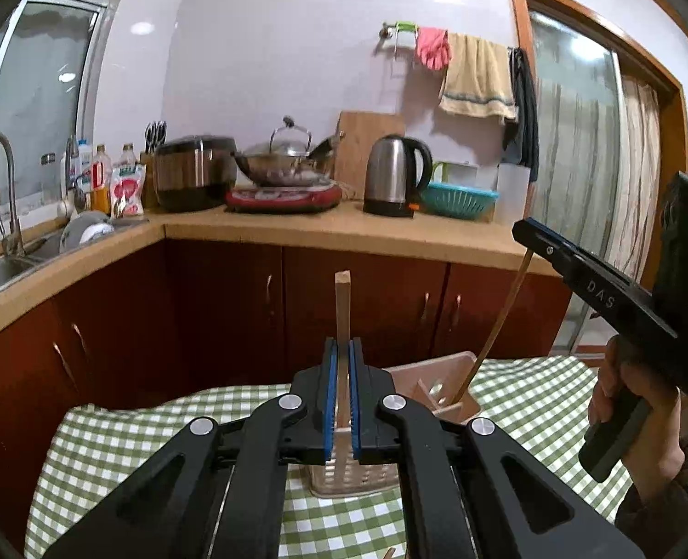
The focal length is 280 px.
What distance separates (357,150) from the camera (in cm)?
98.3

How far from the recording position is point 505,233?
716mm

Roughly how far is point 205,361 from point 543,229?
0.91 m

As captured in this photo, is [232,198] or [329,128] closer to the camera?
[232,198]

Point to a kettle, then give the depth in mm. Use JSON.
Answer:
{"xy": [396, 175], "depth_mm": 714}

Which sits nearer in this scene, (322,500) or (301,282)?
(322,500)

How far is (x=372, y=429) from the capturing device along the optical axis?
69 millimetres

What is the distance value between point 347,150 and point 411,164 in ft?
1.23

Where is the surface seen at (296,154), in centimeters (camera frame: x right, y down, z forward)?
(-12.5, -32.8, 68.4)

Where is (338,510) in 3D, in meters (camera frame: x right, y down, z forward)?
(-0.005, 0.252, 0.233)

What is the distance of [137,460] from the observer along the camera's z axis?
0.23 metres

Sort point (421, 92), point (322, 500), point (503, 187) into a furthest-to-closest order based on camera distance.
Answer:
point (421, 92) > point (503, 187) > point (322, 500)

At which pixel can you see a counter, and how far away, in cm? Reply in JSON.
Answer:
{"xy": [389, 233], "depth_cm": 58.4}

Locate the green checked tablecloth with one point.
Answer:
(123, 440)

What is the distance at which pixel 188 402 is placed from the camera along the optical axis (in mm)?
365

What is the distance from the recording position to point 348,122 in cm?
96.4

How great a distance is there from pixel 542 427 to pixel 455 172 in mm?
768

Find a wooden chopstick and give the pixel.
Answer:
[342,306]

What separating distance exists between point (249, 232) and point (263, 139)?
667 mm

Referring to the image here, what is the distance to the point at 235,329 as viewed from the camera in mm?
724

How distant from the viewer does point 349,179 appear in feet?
3.32

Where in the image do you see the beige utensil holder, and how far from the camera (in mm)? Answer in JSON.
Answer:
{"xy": [440, 390], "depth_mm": 291}
